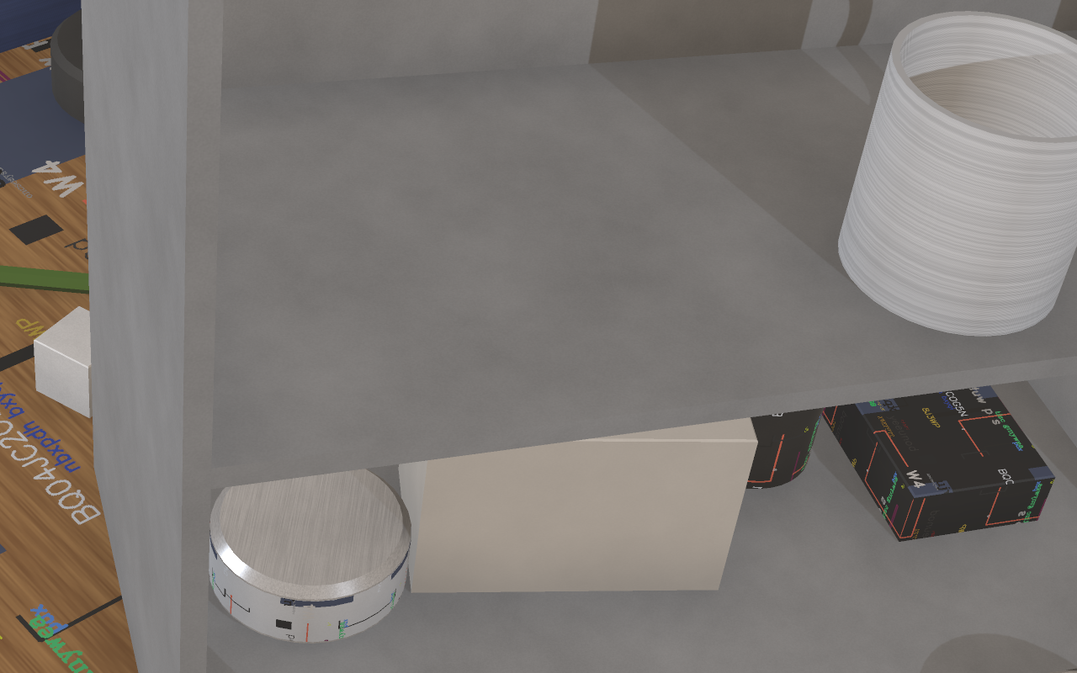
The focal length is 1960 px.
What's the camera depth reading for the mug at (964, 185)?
The depth is 68.2 cm.
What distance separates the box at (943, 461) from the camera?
That's 91.2 cm.
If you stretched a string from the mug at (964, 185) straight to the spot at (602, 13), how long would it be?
It comes to 20.1 cm.
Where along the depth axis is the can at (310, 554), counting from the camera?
It's roughly 81.0 cm from the lens.
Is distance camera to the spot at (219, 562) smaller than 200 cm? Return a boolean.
true
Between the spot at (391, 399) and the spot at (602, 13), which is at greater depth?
It would be the spot at (602, 13).
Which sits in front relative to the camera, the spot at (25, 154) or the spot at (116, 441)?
It looks like the spot at (116, 441) is nearer.
